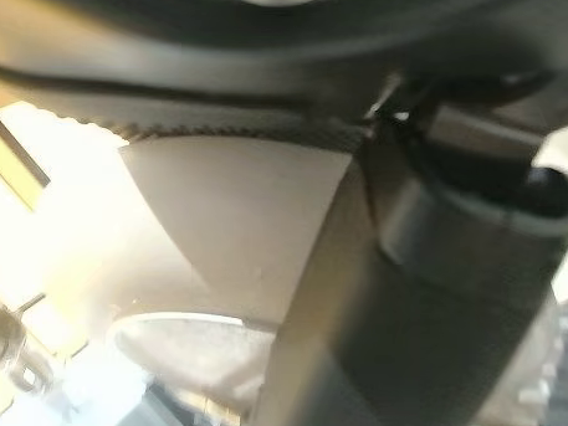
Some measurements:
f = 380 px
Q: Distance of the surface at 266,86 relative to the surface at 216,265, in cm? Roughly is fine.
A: approx. 5 cm
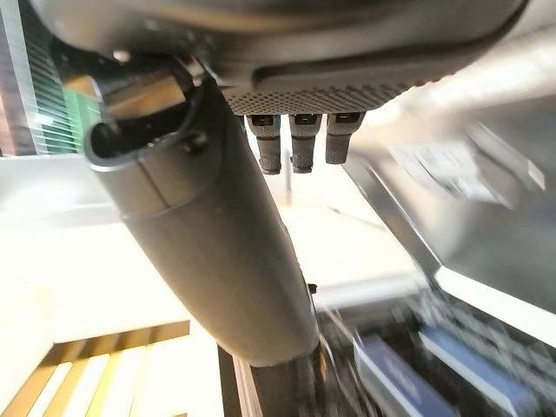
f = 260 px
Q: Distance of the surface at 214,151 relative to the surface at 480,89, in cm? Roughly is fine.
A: approx. 28 cm
